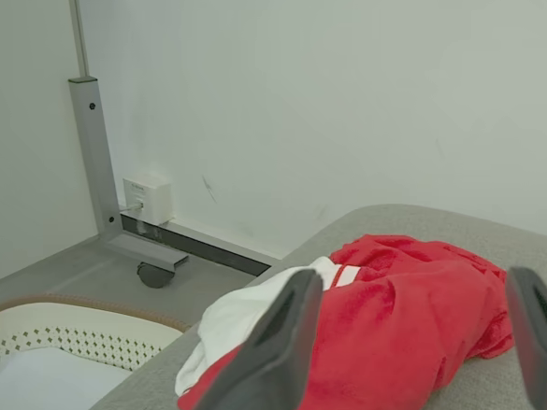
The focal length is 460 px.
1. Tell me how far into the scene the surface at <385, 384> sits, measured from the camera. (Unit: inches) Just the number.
7.7
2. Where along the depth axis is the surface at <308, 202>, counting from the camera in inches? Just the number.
33.7
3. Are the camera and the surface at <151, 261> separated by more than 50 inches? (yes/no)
No.
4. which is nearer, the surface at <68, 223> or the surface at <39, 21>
surface at <39, 21>
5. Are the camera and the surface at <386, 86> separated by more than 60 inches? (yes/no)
No.
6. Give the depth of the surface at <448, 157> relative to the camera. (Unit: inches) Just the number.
26.5
